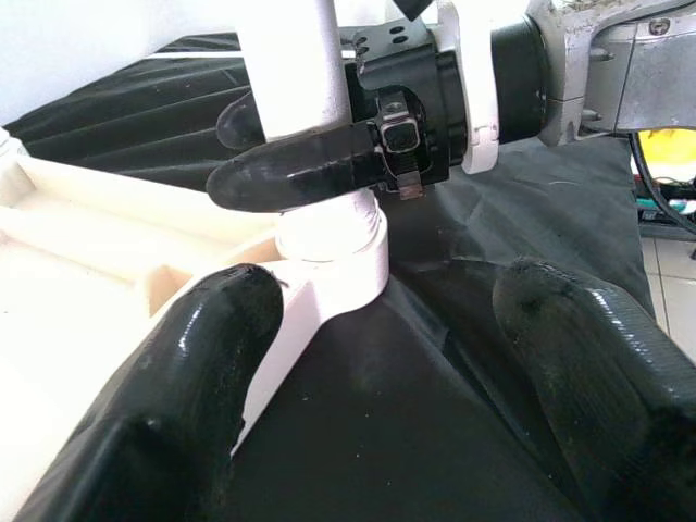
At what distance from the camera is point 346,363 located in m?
0.215

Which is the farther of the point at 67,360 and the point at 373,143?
the point at 67,360

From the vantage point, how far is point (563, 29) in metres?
0.138

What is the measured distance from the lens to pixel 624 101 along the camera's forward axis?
149 mm

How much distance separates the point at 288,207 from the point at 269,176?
0.017m

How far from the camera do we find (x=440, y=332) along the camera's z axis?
22.3 cm

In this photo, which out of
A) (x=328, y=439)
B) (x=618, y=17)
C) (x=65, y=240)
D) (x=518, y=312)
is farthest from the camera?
(x=65, y=240)

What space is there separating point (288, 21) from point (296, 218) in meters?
0.082

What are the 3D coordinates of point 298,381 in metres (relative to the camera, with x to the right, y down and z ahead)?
(-0.025, 0.057, 0.213)

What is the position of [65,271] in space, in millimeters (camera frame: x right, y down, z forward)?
(-191, 6, 295)

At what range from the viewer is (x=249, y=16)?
157 millimetres

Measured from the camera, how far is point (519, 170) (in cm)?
32.6

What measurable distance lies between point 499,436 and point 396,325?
0.072 m

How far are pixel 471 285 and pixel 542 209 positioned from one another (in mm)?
91

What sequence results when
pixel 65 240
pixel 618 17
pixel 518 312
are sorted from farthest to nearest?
pixel 65 240 > pixel 618 17 > pixel 518 312

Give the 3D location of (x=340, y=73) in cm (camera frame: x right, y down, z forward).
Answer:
(-0.3, -7.2, 16.7)

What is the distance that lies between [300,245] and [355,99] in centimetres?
7.4

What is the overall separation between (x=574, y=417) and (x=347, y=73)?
149 millimetres

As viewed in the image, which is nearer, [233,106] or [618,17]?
[618,17]

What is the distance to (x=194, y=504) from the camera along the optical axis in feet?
0.207

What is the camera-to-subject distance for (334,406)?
20.0 cm

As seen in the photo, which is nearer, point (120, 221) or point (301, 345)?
point (301, 345)

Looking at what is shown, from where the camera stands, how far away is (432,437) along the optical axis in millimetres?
182
